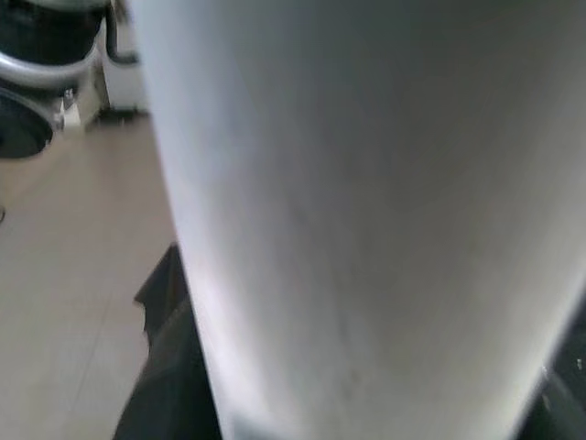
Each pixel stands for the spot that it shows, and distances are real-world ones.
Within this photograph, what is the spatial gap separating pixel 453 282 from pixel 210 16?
0.147 ft

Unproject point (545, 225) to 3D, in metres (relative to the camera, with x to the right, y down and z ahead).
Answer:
(0.033, 0.001, 0.048)

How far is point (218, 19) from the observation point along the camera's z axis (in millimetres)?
42

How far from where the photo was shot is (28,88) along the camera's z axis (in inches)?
8.88

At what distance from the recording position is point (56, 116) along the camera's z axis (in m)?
0.248

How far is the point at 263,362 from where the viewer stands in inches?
2.39

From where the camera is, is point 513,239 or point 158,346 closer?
point 513,239

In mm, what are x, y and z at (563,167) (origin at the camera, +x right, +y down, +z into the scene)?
(33, -6, 45)

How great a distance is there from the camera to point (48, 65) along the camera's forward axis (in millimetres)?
222

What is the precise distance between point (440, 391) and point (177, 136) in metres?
0.057

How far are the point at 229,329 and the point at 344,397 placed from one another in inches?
0.88

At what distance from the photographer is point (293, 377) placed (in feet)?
0.200

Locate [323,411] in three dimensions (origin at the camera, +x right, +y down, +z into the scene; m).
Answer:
(0.005, 0.034, 0.064)

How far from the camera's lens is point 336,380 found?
60mm

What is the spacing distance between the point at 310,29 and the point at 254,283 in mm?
34

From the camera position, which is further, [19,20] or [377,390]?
[19,20]

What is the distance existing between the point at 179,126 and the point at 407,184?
3.1 cm

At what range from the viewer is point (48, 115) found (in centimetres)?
24.2

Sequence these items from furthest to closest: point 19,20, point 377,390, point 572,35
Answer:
point 19,20 > point 377,390 > point 572,35

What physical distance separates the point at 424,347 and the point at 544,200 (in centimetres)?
2.6

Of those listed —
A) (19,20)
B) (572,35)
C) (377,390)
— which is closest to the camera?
(572,35)

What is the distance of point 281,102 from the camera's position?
0.044m

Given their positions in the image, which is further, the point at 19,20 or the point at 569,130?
the point at 19,20
